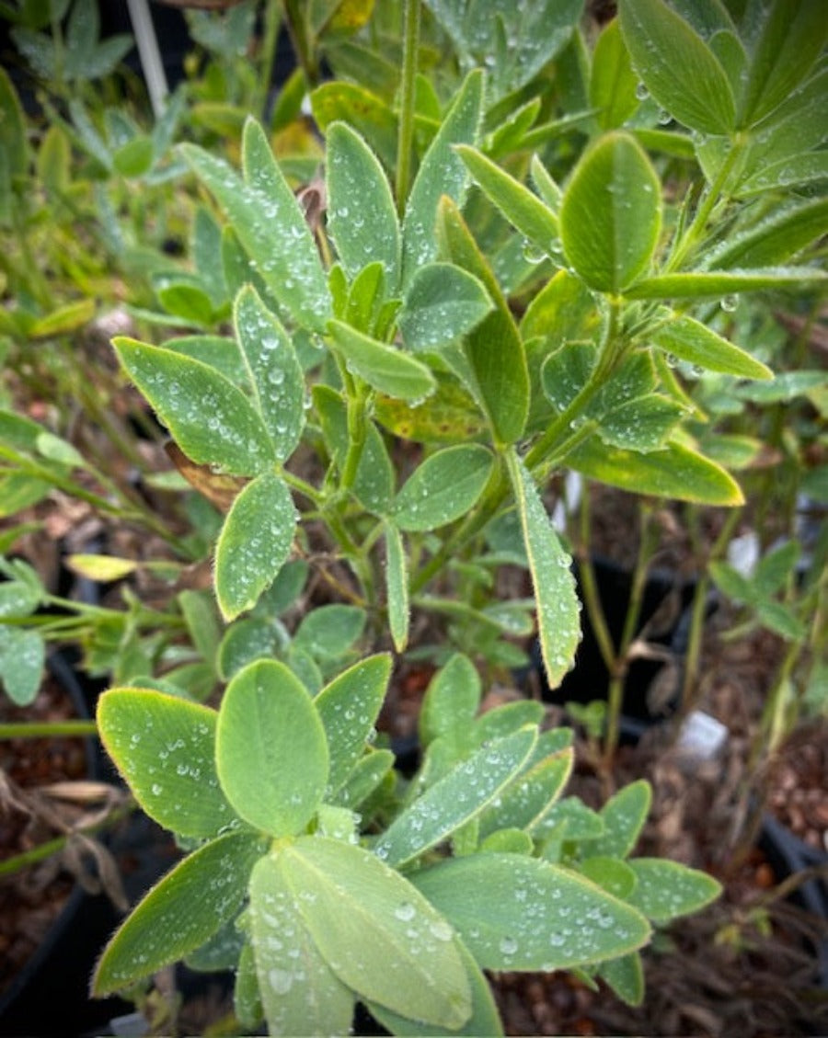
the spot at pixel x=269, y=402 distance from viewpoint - 21 cm
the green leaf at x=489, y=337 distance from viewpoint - 20 cm
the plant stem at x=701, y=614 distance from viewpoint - 38 cm
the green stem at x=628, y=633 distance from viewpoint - 36 cm
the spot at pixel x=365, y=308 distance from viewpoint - 20 cm
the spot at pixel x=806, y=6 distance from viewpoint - 19 cm
